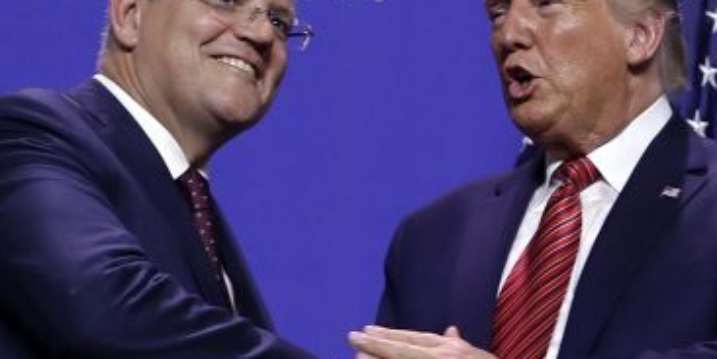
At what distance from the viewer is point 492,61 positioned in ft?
14.9

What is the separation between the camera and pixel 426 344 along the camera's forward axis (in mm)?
2784

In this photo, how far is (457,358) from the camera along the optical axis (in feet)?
9.04

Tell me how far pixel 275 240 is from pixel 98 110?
63.3 inches

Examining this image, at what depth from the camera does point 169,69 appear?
3069mm

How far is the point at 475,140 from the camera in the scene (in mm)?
4534

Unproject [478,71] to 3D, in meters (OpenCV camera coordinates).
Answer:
(0.28, -0.25, 4.55)

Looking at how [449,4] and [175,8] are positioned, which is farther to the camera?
[449,4]

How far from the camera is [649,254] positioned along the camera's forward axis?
117 inches

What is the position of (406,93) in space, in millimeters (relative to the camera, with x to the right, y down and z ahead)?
(112, -201, 4542)

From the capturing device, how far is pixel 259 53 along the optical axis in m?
3.13

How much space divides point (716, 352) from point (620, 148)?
557 mm

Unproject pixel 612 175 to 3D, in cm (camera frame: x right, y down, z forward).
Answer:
(41, -1, 316)

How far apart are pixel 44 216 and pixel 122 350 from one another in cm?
22

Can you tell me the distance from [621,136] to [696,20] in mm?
1288

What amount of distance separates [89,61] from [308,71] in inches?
20.2

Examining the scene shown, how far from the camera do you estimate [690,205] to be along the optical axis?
3.02 m

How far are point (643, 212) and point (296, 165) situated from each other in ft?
5.31

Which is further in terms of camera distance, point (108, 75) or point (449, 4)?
point (449, 4)

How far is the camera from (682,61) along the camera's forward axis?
332 cm

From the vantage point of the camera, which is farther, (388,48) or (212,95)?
(388,48)
